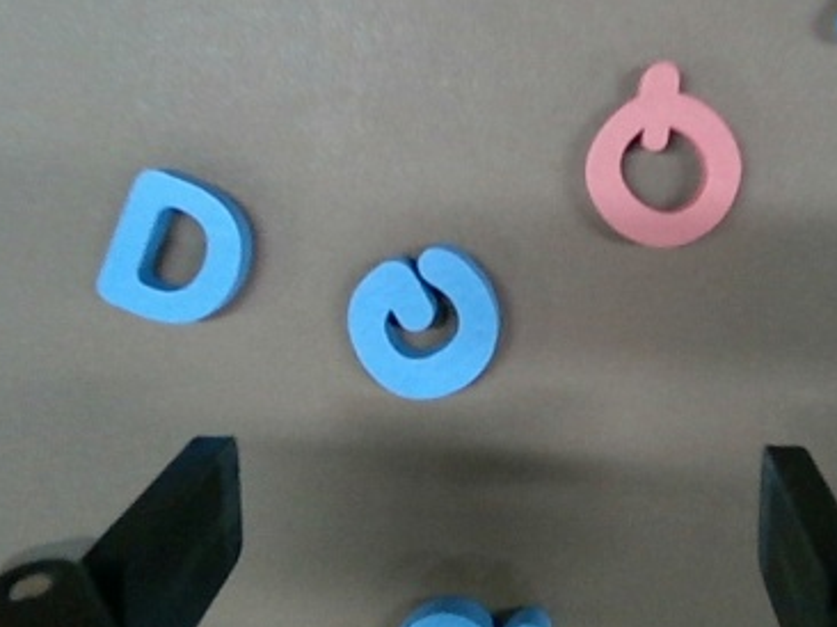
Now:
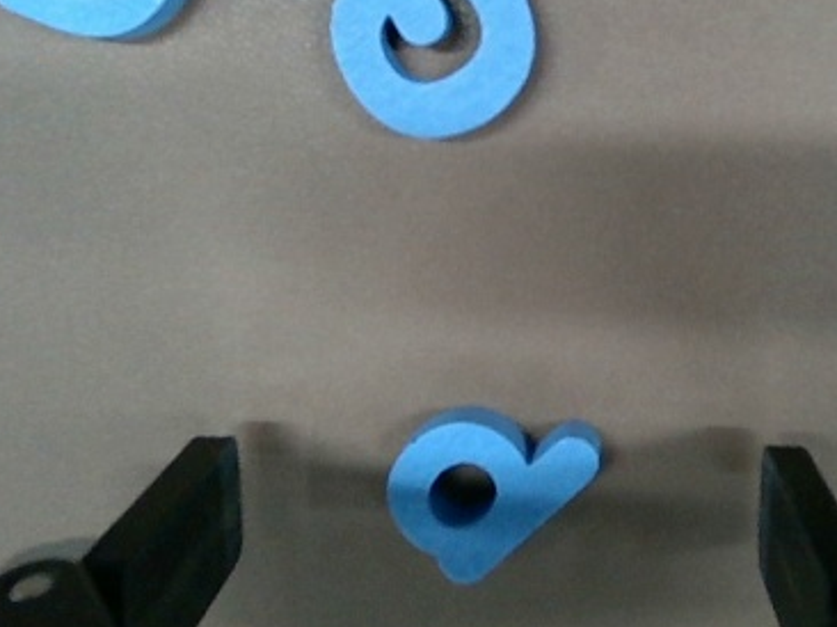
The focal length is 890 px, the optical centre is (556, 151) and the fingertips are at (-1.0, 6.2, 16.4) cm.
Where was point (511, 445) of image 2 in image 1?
out of view
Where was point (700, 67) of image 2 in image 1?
[623, 338]
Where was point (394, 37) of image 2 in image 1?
[395, 325]
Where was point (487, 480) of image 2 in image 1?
out of view
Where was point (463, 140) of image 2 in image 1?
[445, 400]
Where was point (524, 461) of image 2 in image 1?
out of view
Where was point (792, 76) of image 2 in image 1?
[690, 345]
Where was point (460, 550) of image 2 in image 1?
out of view
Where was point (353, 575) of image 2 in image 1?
out of view
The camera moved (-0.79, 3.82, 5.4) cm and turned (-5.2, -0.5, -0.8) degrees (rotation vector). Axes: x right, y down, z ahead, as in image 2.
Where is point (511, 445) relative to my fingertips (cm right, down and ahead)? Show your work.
In image 1: out of view, so can't triangulate
Depth by eye ≈ 14.6 cm
Right of the camera = (x − centre x) × depth / focal length = (511 − 556) × 14.6 / 890 = -0.7 cm
Down from the camera = (y − centre y) × depth / focal length = (445 − 151) × 14.6 / 890 = 4.8 cm
Offset = (right, down, depth) − fingertips = (-0.7, 4.8, 14.6) − (-1.0, 6.2, 16.4) = (0.3, -1.4, -1.8) cm
Between the fingers? maybe
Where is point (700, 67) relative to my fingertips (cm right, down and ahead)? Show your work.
In image 1: (623, 338)
Lens distortion: small
With the camera's turn undone = (623, 338) rotated by (5.2, 0.5, 0.8) degrees = (628, 256)
Parallax in y = 256 − 67 = 189 px
Pixels from centre = 256 − 151 = 105 px
Depth = (focal length × move down − pixels from centre × move ahead) / parallax = (890 × 3.82 − 105 × 5.4) / 189 = (3399.8 − 567) / 189 = 2832.8 / 189 = 15.0 cm
Right of the camera = (x − centre x) × depth / focal length = (700 − 556) × 15.0 / 890 = 2.4 cm
Down from the camera = (y − centre y) × depth / focal length = (67 − 151) × 15.0 / 890 = -1.4 cm
Offset = (right, down, depth) − fingertips = (2.4, -1.4, 15.0) − (-1.0, 6.2, 16.4) = (3.4, -7.6, -1.4) cm
Between the fingers? no
